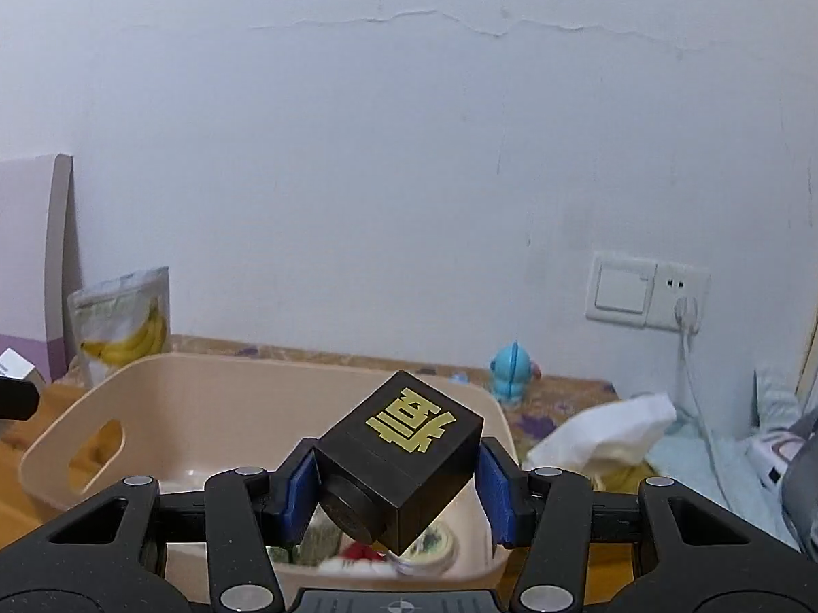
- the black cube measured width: 46 mm
